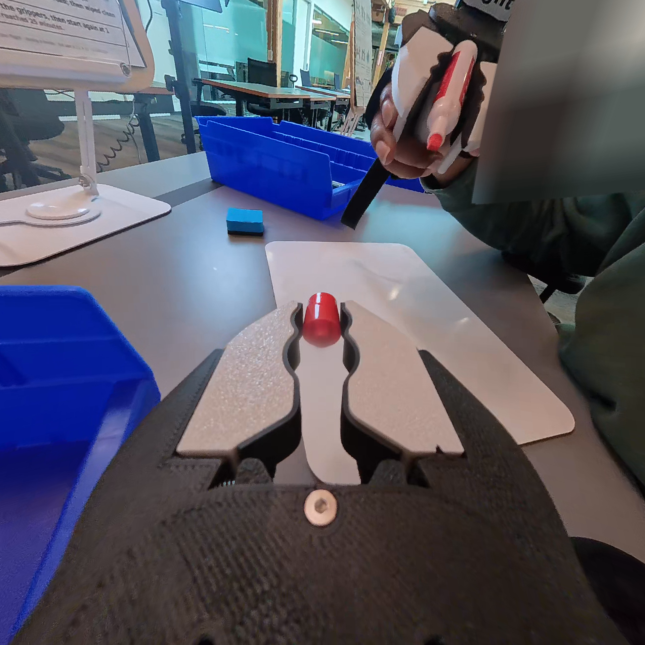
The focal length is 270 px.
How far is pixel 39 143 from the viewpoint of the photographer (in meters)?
2.627

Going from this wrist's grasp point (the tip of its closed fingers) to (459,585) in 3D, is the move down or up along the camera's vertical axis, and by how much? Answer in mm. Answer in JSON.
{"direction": "down", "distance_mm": 49}

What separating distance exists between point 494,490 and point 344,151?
0.645 m

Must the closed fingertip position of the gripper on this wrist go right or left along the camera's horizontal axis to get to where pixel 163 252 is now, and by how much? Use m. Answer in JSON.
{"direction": "left", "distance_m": 0.194}

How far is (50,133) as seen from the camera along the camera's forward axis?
1449mm

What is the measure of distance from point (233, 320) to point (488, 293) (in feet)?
1.077

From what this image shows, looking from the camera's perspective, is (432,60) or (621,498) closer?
(432,60)

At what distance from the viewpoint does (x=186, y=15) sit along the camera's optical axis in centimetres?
444.0

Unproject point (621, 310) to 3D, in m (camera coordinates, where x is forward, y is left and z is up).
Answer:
(0.237, -0.262, 0.010)

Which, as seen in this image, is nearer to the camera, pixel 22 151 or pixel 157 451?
pixel 157 451

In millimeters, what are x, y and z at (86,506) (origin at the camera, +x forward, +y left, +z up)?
(53, 46, -36)

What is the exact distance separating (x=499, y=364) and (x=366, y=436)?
0.253 meters

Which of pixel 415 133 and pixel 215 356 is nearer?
pixel 215 356

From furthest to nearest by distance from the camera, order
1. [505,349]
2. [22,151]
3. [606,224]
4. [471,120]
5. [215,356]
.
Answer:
[22,151] → [606,224] → [505,349] → [471,120] → [215,356]

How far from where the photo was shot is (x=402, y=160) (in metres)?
0.241

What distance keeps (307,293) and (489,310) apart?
0.226m

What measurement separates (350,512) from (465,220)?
1.347 feet

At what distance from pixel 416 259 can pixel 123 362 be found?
1.255ft

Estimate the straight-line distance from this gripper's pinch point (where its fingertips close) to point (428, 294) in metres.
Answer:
0.239

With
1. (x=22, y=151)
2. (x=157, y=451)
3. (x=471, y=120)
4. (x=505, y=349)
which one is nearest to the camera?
(x=157, y=451)

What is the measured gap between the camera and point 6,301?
0.356ft

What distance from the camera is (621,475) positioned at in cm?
19.7

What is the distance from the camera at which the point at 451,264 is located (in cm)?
41.5

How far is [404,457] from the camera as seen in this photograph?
0.206ft

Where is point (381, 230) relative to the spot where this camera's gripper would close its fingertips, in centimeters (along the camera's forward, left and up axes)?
(33.5, -10.5, 15.5)

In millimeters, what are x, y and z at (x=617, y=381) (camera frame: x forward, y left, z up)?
(222, -243, -49)

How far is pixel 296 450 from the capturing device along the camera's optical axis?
17.8 centimetres
